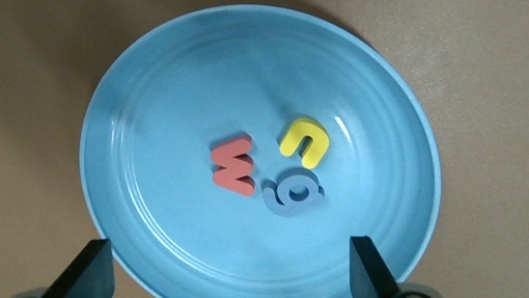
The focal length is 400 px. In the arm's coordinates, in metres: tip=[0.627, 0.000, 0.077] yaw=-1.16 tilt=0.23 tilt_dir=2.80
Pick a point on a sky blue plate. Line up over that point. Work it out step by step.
Sky blue plate: at (222, 73)
Where the gripper would land: (258, 164)
Error right in the image ≈ -0.019 m
Error up in the image ≈ 0.054 m
Image right, in the arm's axes = (cos(yaw), sin(yaw)) = (cos(-1.16), sin(-1.16)) = (0.399, -0.917)
Image up, in the arm's axes = (-sin(yaw), cos(yaw)) = (0.917, 0.399)
Move = error right × image right + error up × image up = -0.019 × (0.399, -0.917) + 0.054 × (0.917, 0.399) = (0.042, 0.039) m
New position = tip + move = (0.627, 0.000) + (0.042, 0.039) = (0.669, 0.039) m
Distance to move = √(0.042² + 0.039²) = 0.057 m
Lined up before the move (within 0.02 m)? 0.057 ≥ 0.02, so no
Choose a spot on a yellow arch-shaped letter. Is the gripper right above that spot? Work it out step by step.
Yellow arch-shaped letter: at (303, 128)
Where the gripper would land: (258, 164)
Error right in the image ≈ 0.026 m
Error up in the image ≈ 0.025 m
Image right, in the arm's axes = (cos(yaw), sin(yaw)) = (cos(-1.16), sin(-1.16)) = (0.399, -0.917)
Image up, in the arm's axes = (-sin(yaw), cos(yaw)) = (0.917, 0.399)
Move = error right × image right + error up × image up = 0.026 × (0.399, -0.917) + 0.025 × (0.917, 0.399) = (0.033, -0.014) m
New position = tip + move = (0.627, 0.000) + (0.033, -0.014) = (0.660, -0.014) m
Distance to move = √(0.033² + (-0.014)²) = 0.036 m
Lined up (within 0.02 m)? 0.036 ≥ 0.02, so no
